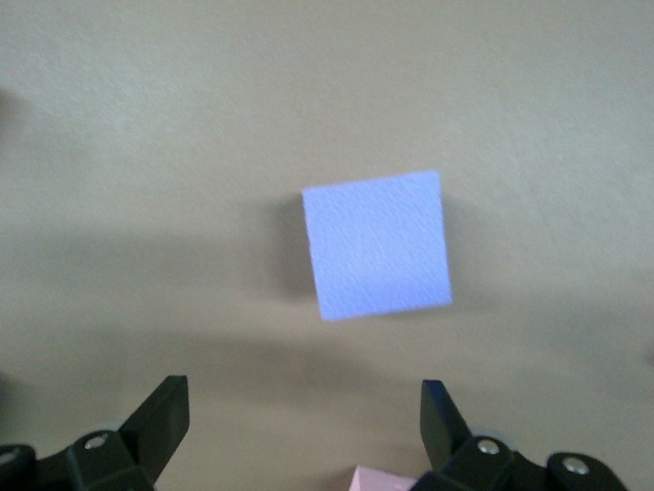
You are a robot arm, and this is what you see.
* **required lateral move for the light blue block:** right
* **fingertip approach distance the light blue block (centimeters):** 1.2
